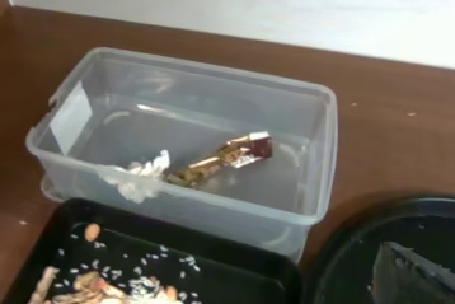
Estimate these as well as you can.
Q: to point at the shallow black tray seen at (247, 284) how must the gripper move in left right and up down
A rough figure will do. Write numbers in words.
A: Right seventy-four millimetres / down two hundred seventy millimetres.
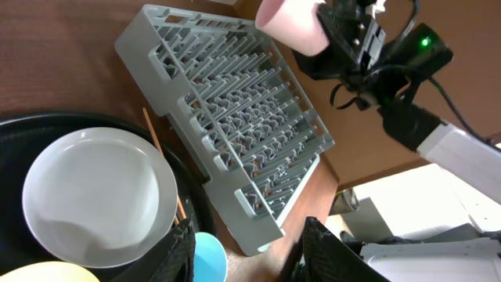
Q: to point at the blue cup seen at (211, 262) how must the gripper move in left right and up down
A rough figure will do. Write numbers in words.
A: Left fifty-four millimetres / down two hundred thirty-three millimetres.
